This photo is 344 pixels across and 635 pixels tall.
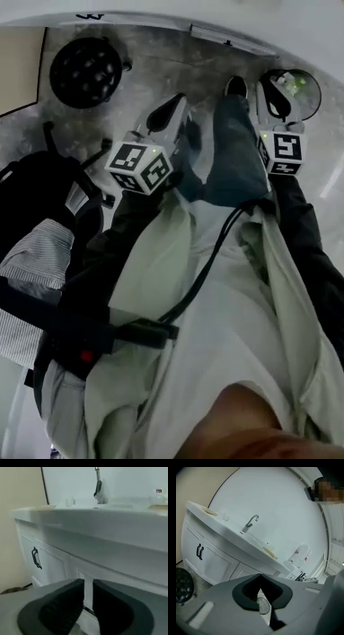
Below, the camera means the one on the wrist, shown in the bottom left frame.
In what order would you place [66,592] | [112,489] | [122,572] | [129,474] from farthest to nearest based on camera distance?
[112,489] > [129,474] > [122,572] > [66,592]

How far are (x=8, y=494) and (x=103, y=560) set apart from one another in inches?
44.20

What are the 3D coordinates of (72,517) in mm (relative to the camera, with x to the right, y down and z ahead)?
(-21, -63, 187)

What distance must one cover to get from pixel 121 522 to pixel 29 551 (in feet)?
2.137

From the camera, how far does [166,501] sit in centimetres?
33.4

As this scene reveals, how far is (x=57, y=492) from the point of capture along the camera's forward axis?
0.929 meters

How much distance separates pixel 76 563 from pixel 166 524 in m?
0.261

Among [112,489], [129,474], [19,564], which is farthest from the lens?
[19,564]

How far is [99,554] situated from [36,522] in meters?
0.221

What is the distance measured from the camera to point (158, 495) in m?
0.350

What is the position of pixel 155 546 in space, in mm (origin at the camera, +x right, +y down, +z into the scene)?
(86, -3, 113)

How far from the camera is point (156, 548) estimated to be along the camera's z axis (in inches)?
4.44

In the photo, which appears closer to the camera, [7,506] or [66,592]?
[66,592]

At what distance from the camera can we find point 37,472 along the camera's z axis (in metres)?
0.941

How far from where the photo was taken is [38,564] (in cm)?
58.0

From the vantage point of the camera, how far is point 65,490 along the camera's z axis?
33.31 inches

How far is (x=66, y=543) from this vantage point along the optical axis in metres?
0.313

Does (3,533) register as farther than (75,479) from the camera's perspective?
Yes

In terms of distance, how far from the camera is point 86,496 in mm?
725

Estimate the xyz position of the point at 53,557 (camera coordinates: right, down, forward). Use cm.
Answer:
(-12.2, 3.0, 41.9)

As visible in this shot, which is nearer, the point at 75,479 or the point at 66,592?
the point at 66,592

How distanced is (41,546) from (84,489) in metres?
0.553

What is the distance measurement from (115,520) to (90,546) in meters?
0.124
